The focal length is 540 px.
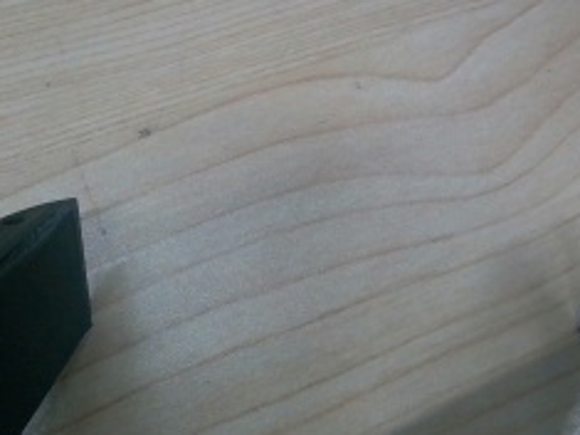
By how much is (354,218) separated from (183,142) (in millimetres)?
39

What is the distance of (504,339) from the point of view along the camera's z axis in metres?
0.10

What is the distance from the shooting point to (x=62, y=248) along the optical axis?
3.13 inches

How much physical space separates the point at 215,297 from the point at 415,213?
0.04 m

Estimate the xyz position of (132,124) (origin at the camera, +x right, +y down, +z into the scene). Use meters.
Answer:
(-0.034, -0.020, 0.115)

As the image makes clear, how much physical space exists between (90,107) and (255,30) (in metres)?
0.04

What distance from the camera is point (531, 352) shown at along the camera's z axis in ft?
0.32

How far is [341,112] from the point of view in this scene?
4.65 inches

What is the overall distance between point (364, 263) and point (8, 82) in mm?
88

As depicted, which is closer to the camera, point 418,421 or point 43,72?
point 418,421

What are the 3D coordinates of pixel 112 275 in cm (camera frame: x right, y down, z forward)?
(-3.4, 1.1, 10.1)

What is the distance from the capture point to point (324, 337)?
97mm

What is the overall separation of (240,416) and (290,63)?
0.253ft

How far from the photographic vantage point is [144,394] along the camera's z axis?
0.303 feet

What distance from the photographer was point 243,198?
0.11 meters

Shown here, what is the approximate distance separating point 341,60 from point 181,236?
0.183 feet

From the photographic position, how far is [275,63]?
123 millimetres

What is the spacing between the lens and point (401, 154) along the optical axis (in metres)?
0.11

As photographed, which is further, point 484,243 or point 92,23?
point 92,23

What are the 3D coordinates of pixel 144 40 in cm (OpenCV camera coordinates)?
(-3.4, -4.2, 12.5)
